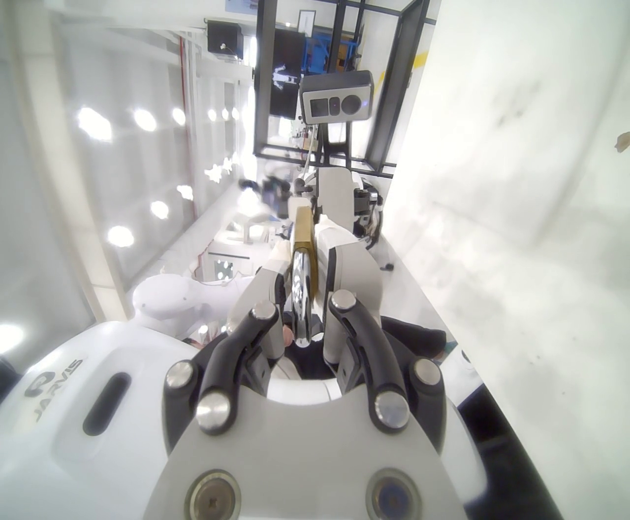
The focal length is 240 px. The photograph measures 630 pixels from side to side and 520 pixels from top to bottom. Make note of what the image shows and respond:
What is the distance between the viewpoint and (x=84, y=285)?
3.507 meters

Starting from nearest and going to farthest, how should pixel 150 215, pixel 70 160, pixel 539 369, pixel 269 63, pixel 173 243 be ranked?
pixel 539 369 < pixel 269 63 < pixel 70 160 < pixel 150 215 < pixel 173 243

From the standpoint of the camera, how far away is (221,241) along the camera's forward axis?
16.515ft

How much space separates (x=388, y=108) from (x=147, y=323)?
1.361m

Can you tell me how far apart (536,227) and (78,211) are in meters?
4.580

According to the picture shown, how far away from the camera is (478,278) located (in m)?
0.276

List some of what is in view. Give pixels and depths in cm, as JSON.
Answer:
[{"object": "brass padlock", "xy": [300, 230], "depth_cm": 12.3}]

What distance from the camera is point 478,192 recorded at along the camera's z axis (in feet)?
0.944

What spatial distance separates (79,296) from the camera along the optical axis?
141.00 inches

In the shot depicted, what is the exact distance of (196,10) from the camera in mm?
3011

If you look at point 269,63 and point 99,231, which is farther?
point 99,231

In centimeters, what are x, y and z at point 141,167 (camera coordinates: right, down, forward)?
(-296.0, -142.3, 399.9)

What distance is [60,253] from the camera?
10.481 feet

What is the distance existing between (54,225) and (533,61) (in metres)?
4.735

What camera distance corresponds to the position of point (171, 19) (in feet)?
9.871

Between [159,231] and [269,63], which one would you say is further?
[159,231]

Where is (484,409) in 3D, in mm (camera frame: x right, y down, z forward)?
(390, 363, 509)

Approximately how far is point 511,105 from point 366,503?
360mm
